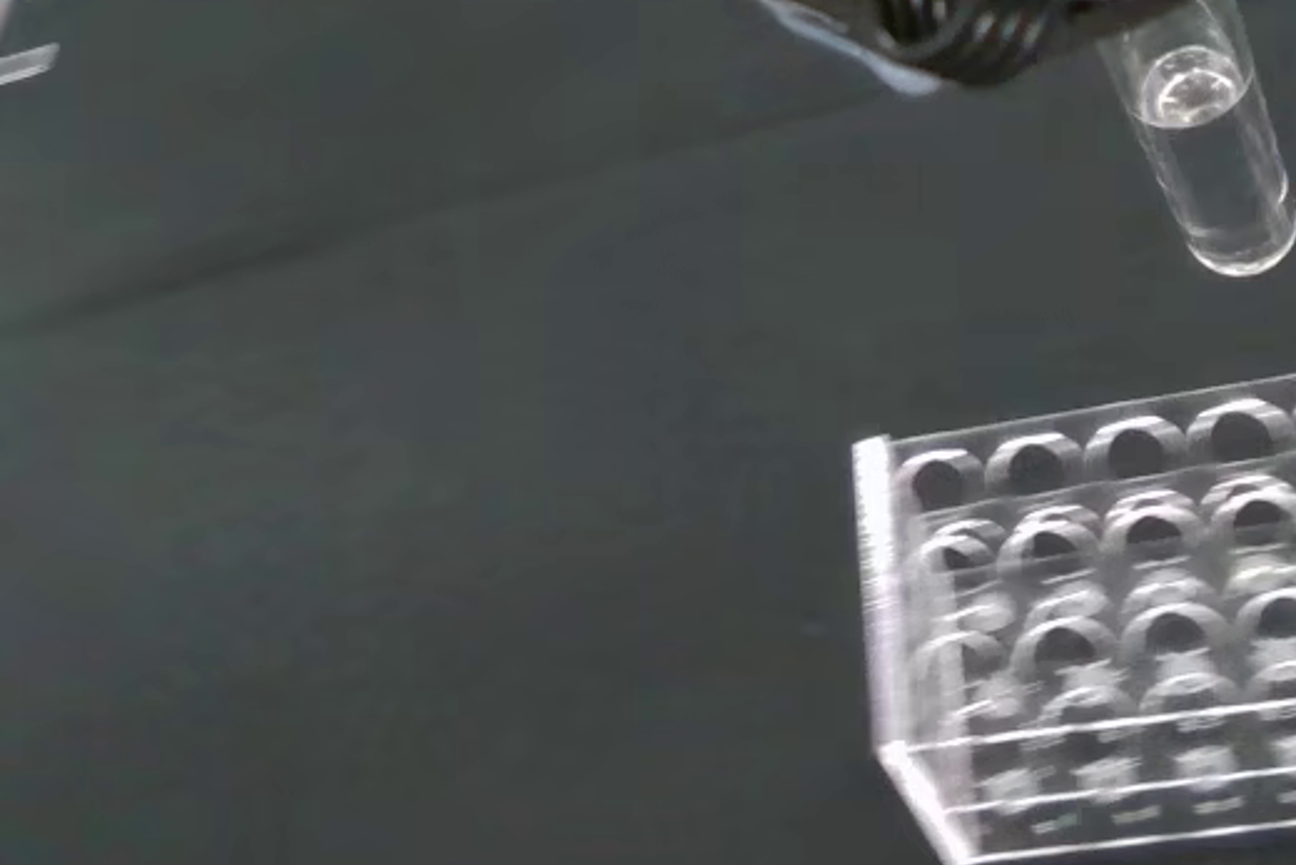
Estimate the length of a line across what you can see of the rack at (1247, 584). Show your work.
Real size ≈ 11.3 cm
Edges: (1216, 390), (1269, 830)
Size in pixels = sqrt((1269 - 1216)^2 + (830 - 390)^2) = 443 px
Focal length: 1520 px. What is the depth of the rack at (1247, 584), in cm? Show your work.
Distance = focal length * real size / size in pixels = 1520 * 11.3 / 443 = 38.8 cm
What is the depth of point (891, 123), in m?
0.548
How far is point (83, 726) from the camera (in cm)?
48.2
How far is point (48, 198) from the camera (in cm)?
66.2
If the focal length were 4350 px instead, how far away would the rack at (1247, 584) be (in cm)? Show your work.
Distance = focal length * real size / size in pixels = 4350 * 11.3 / 443 = 111.0 cm
